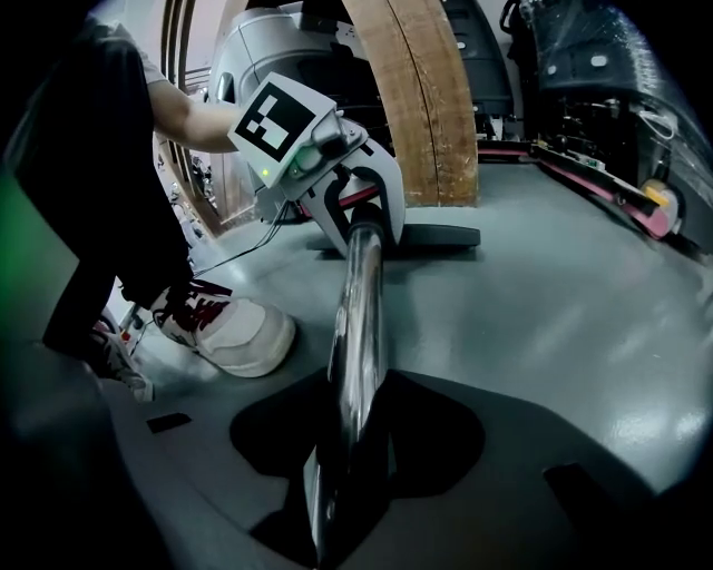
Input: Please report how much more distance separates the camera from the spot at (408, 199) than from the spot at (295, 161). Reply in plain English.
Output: The range offset of the spot at (408, 199) beyond the spot at (295, 161) is 19.4 cm.
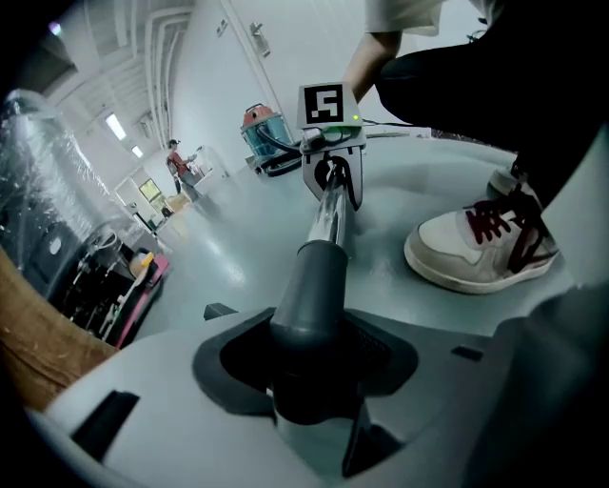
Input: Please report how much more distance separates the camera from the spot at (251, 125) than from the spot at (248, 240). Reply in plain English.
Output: The range offset of the spot at (251, 125) beyond the spot at (248, 240) is 40.1 cm.
